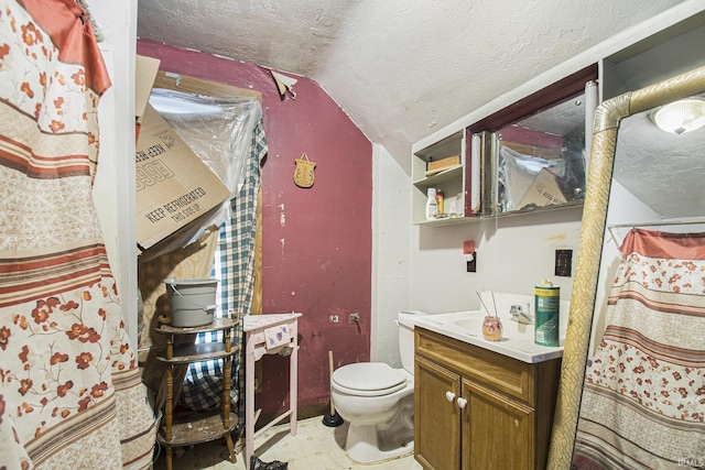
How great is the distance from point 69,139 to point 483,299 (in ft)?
5.79

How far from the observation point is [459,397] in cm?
137

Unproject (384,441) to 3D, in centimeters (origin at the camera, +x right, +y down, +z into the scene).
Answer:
(20, 125, 191)

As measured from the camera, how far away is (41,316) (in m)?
0.54

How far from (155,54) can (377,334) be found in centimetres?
235

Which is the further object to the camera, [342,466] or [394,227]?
[394,227]

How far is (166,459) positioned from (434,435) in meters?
1.37

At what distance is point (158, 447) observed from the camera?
1659mm

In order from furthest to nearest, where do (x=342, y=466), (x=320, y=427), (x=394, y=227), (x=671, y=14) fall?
(x=394, y=227)
(x=320, y=427)
(x=342, y=466)
(x=671, y=14)

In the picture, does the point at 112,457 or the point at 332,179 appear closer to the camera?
the point at 112,457

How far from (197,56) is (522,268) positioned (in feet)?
7.50

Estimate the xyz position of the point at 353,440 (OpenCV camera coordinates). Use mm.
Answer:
(3, 1191, 1837)

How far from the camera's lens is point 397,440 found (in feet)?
6.39

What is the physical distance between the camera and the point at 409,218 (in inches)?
101

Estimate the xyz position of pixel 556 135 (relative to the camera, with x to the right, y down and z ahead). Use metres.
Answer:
(0.90, -0.43, 1.39)

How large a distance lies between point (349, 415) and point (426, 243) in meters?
1.25

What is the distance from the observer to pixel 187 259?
1.90 m

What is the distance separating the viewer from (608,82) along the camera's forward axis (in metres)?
1.14

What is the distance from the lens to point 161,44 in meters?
1.93

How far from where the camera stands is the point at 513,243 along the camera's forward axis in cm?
165

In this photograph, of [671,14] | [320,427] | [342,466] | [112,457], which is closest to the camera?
[112,457]

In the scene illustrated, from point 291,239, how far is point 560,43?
1768 millimetres

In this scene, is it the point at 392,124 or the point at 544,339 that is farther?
the point at 392,124
